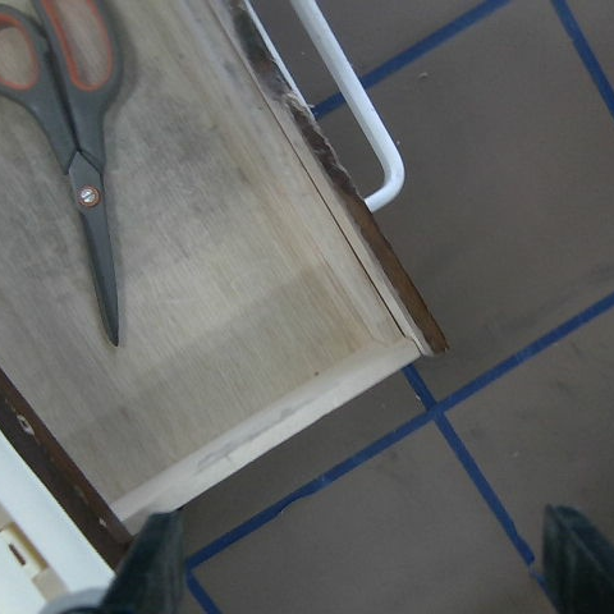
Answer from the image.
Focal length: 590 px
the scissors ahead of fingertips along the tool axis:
16.5 centimeters
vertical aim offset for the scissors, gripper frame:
up: 14.9 centimeters
